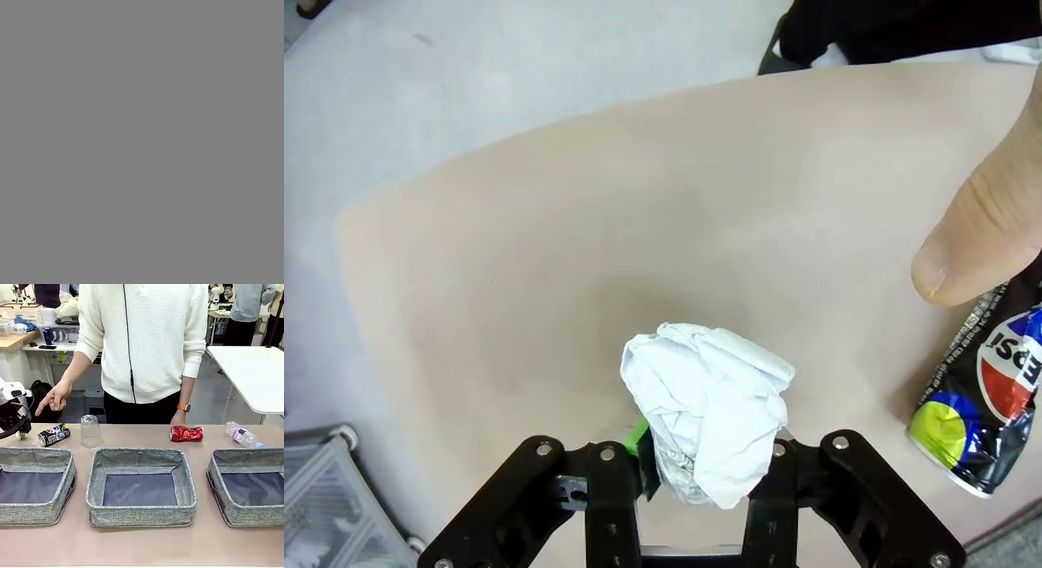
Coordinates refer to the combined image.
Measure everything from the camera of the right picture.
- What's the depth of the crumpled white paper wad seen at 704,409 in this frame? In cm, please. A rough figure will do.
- Around 11 cm
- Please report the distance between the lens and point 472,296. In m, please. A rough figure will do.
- Around 0.15 m
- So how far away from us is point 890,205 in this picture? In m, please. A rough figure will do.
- Around 0.14 m
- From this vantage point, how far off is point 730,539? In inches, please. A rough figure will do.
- Around 7 in
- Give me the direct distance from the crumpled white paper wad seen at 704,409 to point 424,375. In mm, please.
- Around 118 mm
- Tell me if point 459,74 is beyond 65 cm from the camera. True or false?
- True
